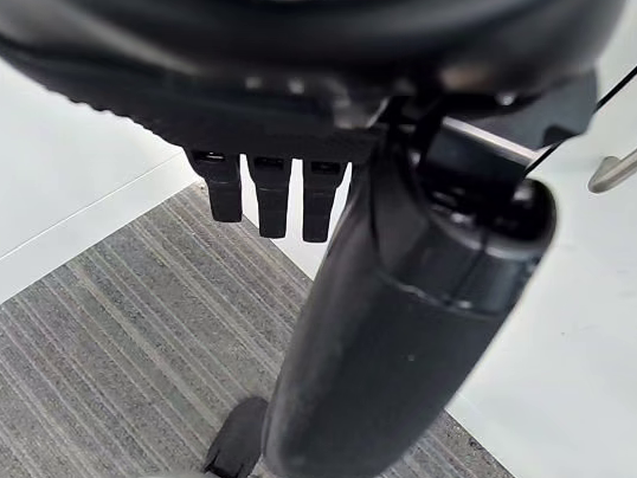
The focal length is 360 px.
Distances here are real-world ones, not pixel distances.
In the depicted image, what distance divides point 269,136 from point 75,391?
2.090ft

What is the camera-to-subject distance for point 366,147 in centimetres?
7.3

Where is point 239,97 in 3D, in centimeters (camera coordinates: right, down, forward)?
(-1.2, -2.2, 5.7)

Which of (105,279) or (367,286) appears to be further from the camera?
(105,279)

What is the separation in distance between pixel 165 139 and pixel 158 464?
59.4 centimetres

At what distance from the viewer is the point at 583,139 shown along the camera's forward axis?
0.596ft

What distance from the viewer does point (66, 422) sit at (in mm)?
525

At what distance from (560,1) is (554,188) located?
0.671 feet

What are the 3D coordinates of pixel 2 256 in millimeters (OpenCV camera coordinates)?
(-442, 24, 514)

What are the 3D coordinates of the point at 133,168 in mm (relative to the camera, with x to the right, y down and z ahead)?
(-295, -112, 582)

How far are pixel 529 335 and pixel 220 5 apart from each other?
0.364 meters

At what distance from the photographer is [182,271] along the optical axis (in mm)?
646

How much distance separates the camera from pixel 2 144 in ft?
1.328

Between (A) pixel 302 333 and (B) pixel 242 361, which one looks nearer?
(A) pixel 302 333

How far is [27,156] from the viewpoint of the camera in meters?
0.435

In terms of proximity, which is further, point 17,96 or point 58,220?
point 58,220

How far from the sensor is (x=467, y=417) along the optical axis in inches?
22.00

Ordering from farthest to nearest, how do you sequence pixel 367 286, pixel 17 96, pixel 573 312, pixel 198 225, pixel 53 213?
pixel 198 225
pixel 53 213
pixel 17 96
pixel 573 312
pixel 367 286

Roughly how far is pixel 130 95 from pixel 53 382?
65.1 cm

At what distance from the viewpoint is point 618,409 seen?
0.298 metres

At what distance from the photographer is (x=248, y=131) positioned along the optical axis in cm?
7.0

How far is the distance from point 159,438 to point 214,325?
0.176 meters

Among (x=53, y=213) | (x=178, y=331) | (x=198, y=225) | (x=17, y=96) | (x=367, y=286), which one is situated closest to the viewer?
(x=367, y=286)
